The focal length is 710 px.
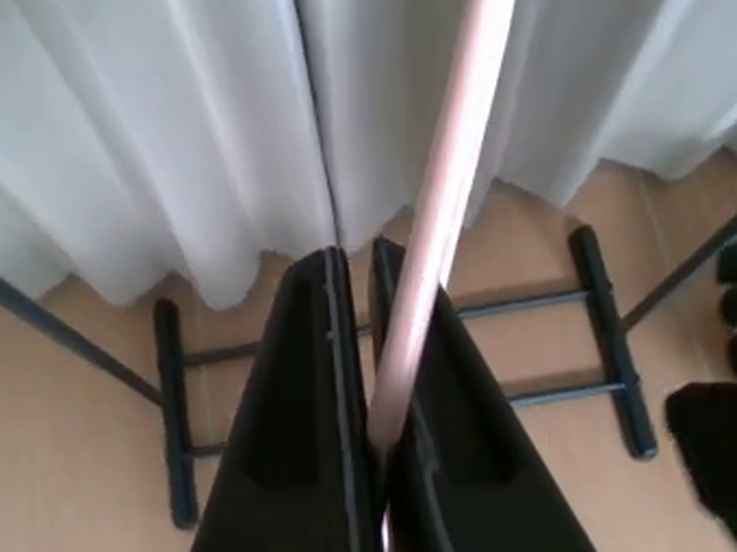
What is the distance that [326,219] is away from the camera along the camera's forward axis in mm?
1091

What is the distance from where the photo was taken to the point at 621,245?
1.30 meters

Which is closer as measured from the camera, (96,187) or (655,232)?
(96,187)

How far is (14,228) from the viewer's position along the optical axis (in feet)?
3.28

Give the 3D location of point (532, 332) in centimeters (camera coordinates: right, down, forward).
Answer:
(28.0, 9.9, 124.9)

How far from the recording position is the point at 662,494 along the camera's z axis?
1.14 meters

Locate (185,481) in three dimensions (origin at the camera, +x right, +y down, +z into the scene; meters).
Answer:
(-0.309, 0.347, 1.146)

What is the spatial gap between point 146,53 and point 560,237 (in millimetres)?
858

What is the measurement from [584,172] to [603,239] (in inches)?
7.84

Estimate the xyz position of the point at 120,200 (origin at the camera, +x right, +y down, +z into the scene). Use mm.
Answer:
(-348, -106, 960)

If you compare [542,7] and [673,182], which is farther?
[673,182]

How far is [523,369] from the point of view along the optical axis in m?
1.22

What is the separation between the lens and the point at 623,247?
1300 mm

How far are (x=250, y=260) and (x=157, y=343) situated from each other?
9.04 inches

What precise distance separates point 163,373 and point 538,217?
0.74m

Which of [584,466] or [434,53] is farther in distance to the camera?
[584,466]

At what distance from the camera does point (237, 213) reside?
1.07 m

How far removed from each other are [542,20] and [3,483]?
112.7 cm

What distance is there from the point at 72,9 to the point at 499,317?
2.871 ft

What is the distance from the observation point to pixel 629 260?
4.230 ft

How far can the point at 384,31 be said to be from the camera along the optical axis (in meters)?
0.80
